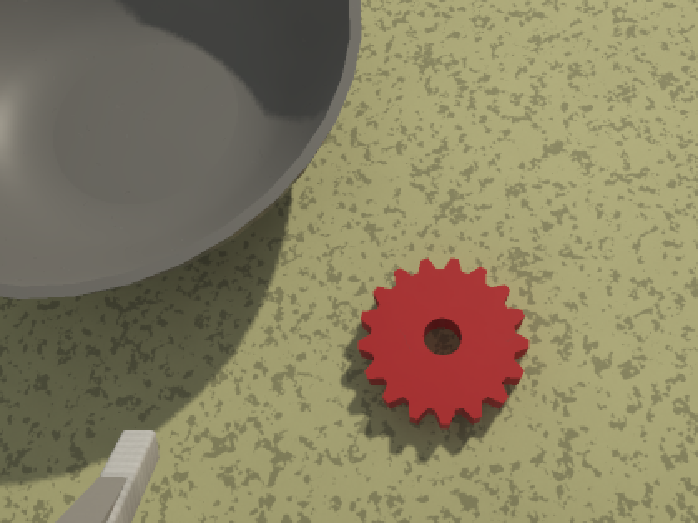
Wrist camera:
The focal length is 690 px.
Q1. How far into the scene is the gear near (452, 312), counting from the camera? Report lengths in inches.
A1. roughly 7 inches

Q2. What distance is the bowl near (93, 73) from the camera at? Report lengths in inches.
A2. roughly 9 inches

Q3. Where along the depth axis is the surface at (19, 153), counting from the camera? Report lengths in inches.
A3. roughly 9 inches

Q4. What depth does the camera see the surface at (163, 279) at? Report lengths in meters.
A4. roughly 0.20 meters

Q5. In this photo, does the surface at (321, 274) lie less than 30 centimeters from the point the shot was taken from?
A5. yes

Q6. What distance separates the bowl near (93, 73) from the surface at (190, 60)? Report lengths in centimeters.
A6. roughly 3 centimeters

